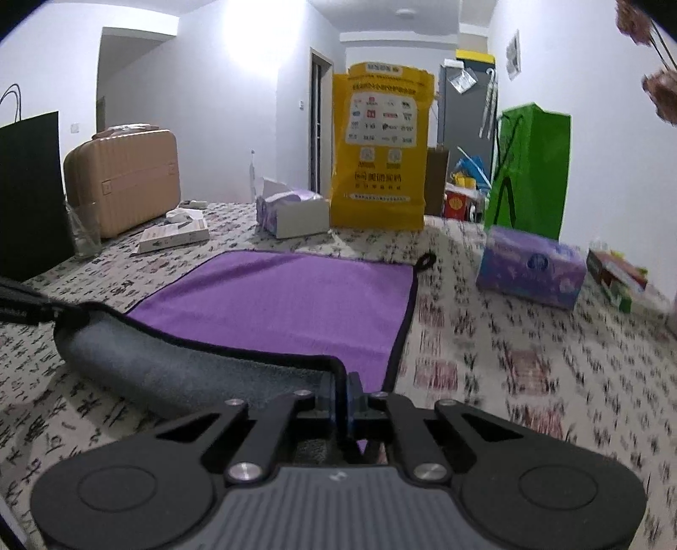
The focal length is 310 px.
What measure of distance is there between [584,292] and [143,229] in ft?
2.882

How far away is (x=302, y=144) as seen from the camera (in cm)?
315.5

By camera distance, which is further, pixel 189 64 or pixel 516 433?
pixel 189 64

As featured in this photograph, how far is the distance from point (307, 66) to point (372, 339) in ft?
12.173

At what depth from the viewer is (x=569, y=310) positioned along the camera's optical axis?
31.6cm

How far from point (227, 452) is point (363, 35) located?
16.675 feet

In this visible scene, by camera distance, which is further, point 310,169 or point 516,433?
point 310,169

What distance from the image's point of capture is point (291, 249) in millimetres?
464

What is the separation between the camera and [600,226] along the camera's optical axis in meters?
0.706

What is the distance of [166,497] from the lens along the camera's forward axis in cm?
4.3

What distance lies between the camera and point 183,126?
265.1cm

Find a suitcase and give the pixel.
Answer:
(122,177)

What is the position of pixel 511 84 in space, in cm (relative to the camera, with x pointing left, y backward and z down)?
(-128.6, -167.2, -166.2)

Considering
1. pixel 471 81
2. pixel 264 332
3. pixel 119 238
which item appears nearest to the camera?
pixel 264 332

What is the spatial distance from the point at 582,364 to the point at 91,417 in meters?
0.422

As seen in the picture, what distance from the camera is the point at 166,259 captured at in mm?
440

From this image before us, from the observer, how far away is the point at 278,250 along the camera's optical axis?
1.486 ft

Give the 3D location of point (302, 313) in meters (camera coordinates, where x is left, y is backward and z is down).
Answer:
(0.037, -0.298, 0.008)
